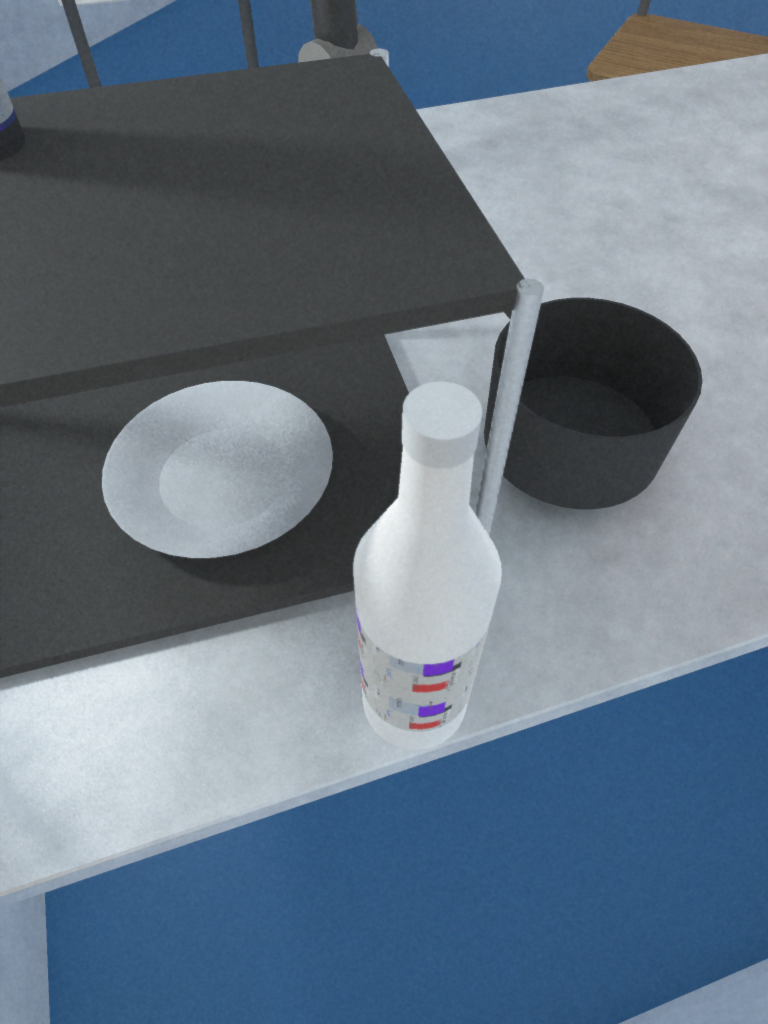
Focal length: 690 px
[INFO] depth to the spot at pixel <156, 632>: 53 centimetres.
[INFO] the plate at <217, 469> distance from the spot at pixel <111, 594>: 14 centimetres.
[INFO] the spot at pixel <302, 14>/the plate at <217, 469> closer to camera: The plate at <217, 469>.
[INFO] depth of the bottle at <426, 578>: 32 centimetres.
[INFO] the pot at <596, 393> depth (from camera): 68 centimetres.
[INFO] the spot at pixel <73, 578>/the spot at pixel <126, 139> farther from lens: The spot at pixel <73, 578>.
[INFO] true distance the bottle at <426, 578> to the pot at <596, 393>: 44 centimetres.
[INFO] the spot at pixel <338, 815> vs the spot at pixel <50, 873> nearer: The spot at pixel <50, 873>.
